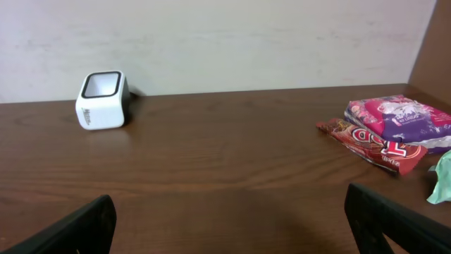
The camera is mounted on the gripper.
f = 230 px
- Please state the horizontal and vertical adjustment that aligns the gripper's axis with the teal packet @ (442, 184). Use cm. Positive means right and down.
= (27.3, 11.3)
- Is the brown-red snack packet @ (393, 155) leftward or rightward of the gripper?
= right
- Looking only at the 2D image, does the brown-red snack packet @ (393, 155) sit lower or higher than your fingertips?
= higher
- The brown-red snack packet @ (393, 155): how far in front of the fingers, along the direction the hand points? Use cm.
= 19.8
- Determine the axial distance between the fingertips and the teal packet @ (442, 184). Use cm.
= 15.8
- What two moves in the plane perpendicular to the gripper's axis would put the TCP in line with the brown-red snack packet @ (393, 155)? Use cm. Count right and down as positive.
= (23.4, 9.6)
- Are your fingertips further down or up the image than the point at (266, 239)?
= up
